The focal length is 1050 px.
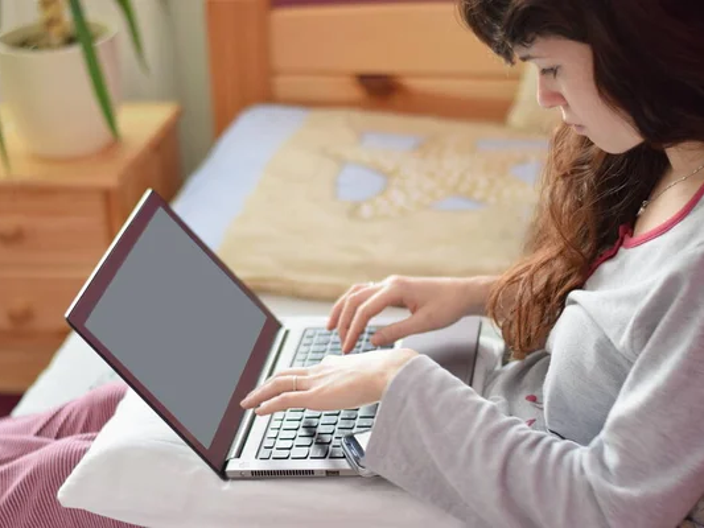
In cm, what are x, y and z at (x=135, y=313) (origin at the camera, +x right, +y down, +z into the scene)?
(-21, 5, 104)

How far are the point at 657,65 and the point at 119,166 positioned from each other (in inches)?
57.2

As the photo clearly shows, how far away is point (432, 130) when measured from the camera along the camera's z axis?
2.19m

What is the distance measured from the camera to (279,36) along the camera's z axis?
240 cm

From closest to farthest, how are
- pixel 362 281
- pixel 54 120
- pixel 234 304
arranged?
pixel 234 304 < pixel 362 281 < pixel 54 120

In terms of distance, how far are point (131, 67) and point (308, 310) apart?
4.00ft

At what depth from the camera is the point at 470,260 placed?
1670mm

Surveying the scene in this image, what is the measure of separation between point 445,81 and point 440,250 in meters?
0.75

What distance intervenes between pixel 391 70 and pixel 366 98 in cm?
9

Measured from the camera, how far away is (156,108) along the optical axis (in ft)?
7.82

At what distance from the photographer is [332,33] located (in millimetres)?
2370

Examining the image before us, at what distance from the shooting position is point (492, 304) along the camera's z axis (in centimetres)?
118

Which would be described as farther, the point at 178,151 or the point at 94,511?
the point at 178,151

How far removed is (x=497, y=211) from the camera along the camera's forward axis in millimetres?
1819

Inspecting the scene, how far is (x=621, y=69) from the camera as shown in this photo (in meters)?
0.81

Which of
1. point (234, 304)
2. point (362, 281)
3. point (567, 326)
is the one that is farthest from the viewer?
point (362, 281)

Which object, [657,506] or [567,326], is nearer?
[657,506]

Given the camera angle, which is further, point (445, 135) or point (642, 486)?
point (445, 135)

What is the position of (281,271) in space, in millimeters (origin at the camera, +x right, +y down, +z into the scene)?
(-111, 12, 1676)

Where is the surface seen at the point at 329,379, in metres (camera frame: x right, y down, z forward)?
(-0.02, 0.11, 1.00)

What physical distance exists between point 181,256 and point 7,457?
328 mm

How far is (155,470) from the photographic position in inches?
39.9

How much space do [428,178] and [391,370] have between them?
3.34 feet
